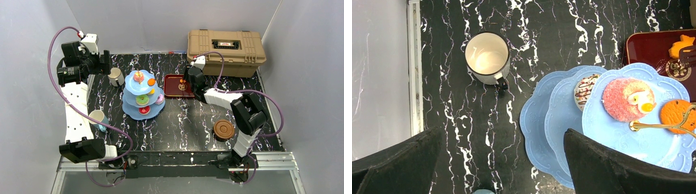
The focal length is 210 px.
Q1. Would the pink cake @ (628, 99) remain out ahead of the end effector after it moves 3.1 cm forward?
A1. yes

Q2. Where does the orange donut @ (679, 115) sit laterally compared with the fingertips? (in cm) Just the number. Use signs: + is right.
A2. 22.2

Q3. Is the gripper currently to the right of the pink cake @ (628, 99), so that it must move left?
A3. no

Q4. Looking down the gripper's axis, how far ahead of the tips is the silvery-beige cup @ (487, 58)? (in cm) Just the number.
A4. 27.0

